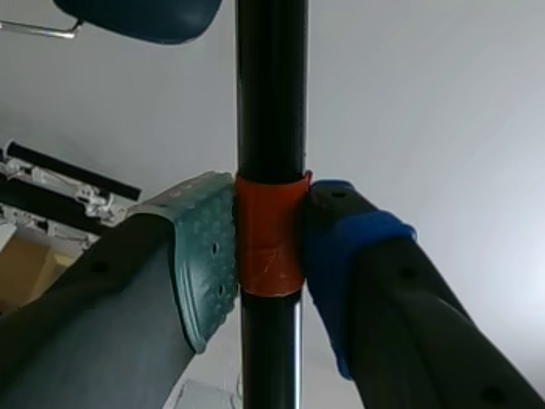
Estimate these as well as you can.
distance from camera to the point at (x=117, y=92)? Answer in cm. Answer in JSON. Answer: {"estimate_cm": 145.3}
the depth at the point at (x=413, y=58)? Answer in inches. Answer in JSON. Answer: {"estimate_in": 46.4}
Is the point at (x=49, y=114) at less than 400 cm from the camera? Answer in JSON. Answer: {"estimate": true}
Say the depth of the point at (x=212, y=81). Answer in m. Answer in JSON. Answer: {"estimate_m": 1.335}
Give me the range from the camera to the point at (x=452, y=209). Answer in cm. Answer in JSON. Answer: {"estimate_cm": 149.4}
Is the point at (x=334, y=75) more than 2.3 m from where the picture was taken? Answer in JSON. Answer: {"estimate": false}
